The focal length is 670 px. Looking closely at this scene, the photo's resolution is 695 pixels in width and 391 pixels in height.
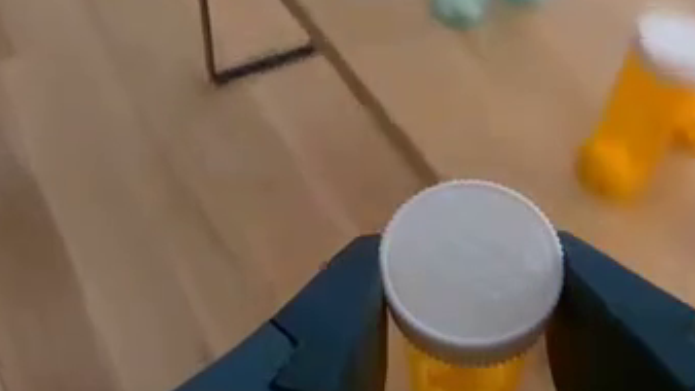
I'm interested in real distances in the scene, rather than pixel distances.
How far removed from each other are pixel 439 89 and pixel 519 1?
0.225 feet

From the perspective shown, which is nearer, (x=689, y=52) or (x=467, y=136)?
(x=689, y=52)

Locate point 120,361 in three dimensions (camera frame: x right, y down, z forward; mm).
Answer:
(-105, 77, 329)

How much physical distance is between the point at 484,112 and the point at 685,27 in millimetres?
79

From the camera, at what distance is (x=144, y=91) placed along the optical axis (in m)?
0.431

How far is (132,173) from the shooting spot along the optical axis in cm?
39.4

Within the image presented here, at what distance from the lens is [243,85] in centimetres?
44.2

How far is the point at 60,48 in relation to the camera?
449mm

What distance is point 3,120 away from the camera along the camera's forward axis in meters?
0.409

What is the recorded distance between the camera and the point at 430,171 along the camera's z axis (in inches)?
8.82

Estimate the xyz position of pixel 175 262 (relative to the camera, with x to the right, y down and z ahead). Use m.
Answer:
(-0.089, 0.034, 0.362)

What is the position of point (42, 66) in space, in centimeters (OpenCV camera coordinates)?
(-19.4, -8.3, 43.8)

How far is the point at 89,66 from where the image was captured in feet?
1.447

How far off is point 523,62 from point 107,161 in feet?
0.827

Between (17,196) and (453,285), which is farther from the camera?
(17,196)

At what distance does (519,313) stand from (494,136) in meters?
0.151

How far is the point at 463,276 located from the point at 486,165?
0.451 ft

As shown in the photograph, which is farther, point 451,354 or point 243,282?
point 243,282

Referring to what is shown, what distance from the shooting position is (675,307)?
7.6 centimetres

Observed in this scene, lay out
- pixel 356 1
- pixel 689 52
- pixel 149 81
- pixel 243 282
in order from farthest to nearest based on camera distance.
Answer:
pixel 149 81
pixel 243 282
pixel 356 1
pixel 689 52

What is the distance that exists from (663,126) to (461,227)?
0.124m

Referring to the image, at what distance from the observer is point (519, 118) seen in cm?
24.0

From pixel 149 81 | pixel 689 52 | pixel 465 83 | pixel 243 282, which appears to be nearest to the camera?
pixel 689 52
